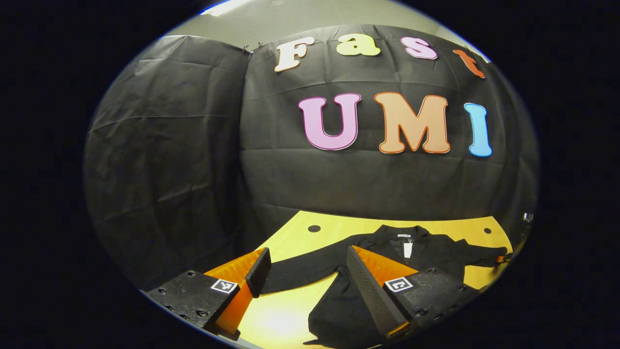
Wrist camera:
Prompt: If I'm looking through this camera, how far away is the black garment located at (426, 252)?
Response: 31 cm

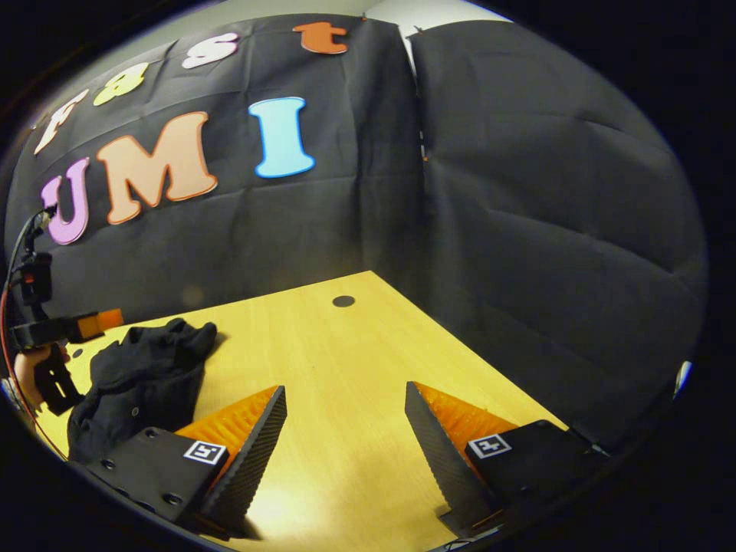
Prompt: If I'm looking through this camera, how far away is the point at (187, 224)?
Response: 55 cm

